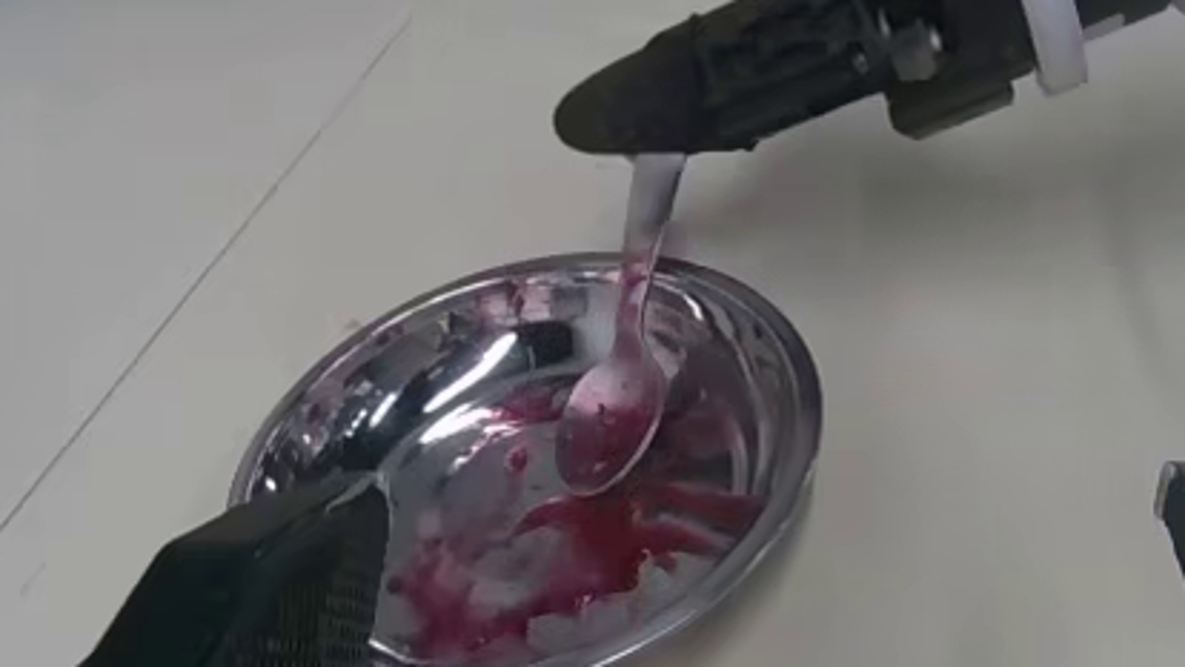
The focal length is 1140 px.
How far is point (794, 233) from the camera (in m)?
0.33
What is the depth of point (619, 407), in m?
0.28
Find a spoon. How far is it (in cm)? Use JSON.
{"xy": [613, 407], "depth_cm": 28.4}
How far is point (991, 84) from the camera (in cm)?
25.8
